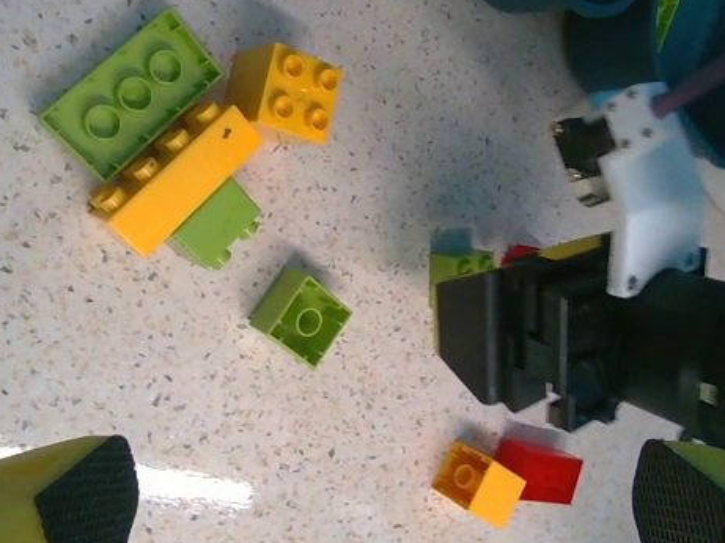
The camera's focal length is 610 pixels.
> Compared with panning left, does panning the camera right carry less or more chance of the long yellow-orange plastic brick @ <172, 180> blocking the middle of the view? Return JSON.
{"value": "less"}
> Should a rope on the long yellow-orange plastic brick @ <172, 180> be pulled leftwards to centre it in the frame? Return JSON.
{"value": "no"}
